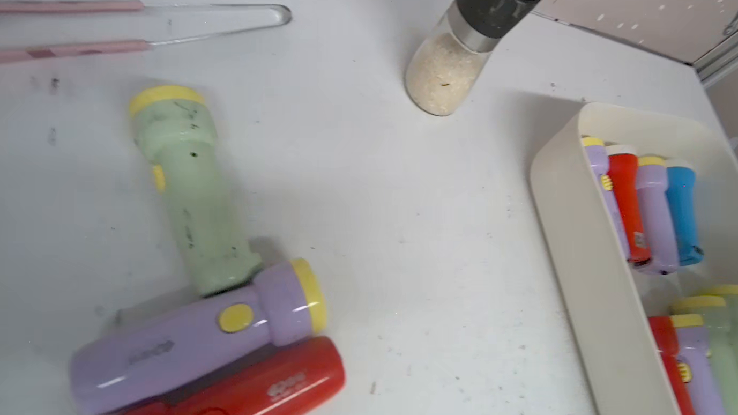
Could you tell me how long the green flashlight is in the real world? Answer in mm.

About 121 millimetres

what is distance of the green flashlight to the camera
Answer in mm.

About 209 millimetres

